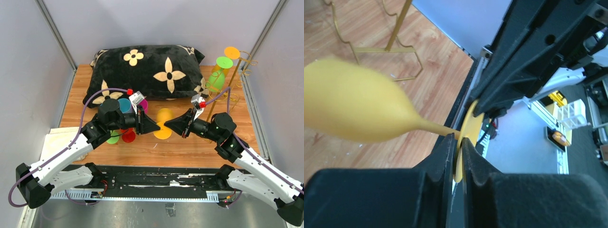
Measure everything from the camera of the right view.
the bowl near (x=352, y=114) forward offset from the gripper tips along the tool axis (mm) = 11
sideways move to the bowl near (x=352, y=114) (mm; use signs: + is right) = -84
